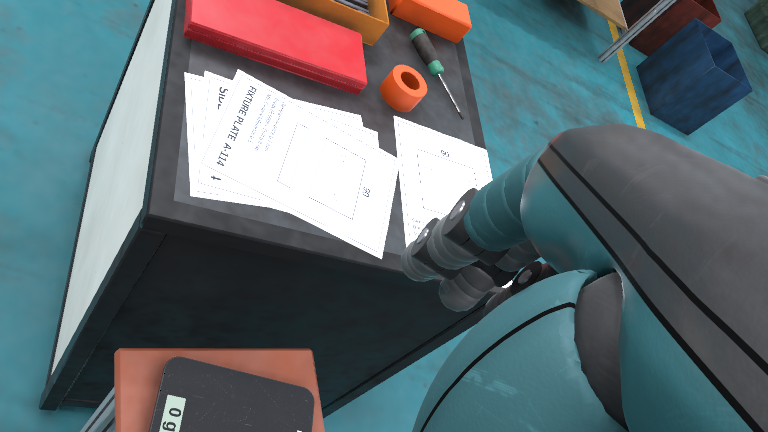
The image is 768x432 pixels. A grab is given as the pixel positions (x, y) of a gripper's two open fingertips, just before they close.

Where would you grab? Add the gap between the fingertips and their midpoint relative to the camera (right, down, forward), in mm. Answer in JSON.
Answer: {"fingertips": [[381, 74], [419, 108]], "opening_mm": 90, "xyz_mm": [30, -221, 1176]}

